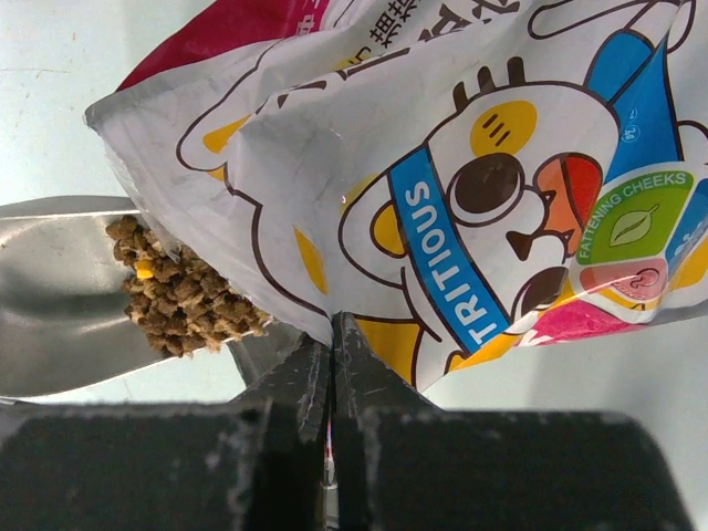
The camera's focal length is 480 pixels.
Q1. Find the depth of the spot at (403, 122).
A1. 6.7 in

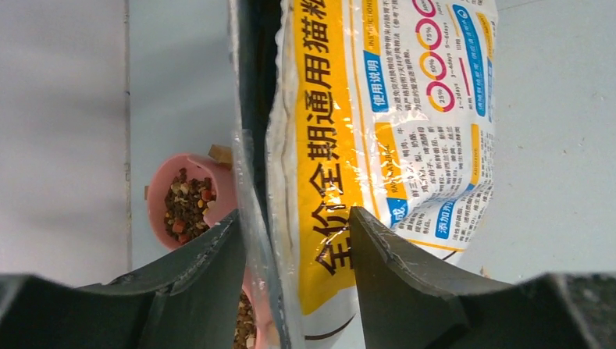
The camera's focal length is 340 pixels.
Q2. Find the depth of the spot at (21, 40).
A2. 17.8 in

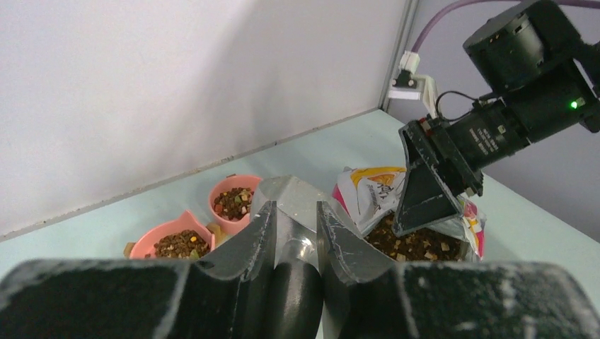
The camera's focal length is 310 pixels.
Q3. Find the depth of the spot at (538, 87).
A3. 10.5 in

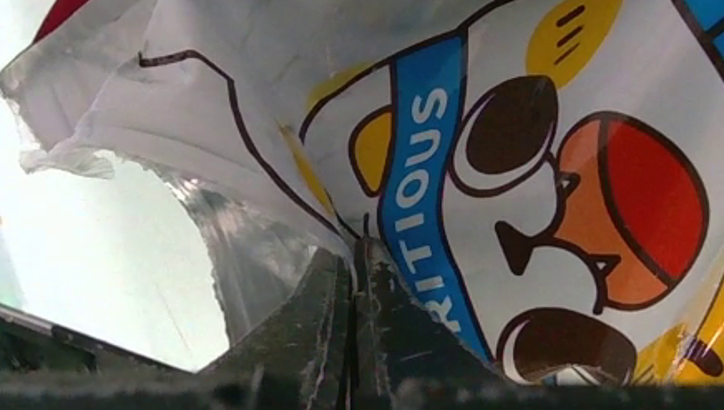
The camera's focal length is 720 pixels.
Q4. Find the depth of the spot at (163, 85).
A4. 5.3 in

